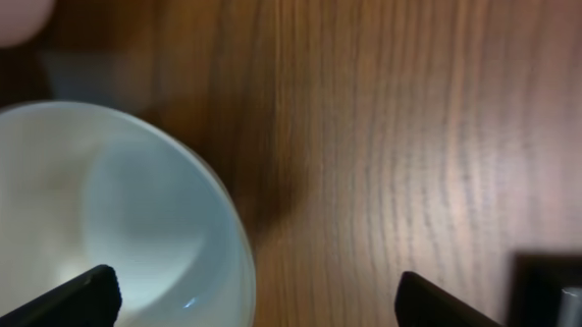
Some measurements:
> Shift needed to aim at the white bowl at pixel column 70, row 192, excluding any forward motion? Give it in mm.
left by 82 / up by 3
> How far does the arm still need to advance before the fingertips are even with the white bowl? Give it in mm. Number only.
59
